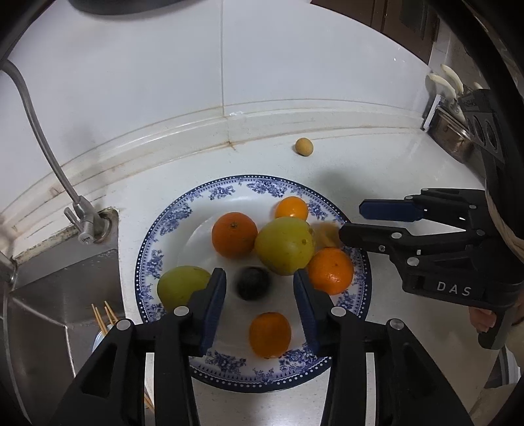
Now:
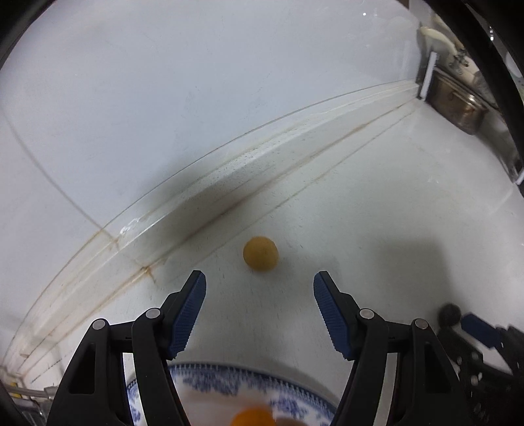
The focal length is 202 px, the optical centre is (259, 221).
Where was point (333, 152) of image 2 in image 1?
[348, 131]
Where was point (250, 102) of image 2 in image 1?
[312, 84]
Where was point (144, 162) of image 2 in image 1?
[262, 86]
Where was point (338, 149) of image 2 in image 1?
[351, 130]
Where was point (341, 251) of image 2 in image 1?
[345, 162]
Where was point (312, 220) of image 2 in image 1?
[331, 148]
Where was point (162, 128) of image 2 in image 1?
[276, 77]
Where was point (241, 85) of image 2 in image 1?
[311, 75]
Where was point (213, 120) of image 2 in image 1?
[295, 84]
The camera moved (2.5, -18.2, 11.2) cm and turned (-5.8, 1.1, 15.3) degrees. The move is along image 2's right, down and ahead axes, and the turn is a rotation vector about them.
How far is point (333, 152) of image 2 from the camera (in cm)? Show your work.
Same point in image 1: (348, 131)
Lens distortion: too large to triangulate
Depth by eye ≈ 23.4 cm
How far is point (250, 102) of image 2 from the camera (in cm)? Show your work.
Same point in image 1: (312, 84)
Lens distortion: too large to triangulate
Depth by eye ≈ 14.6 cm
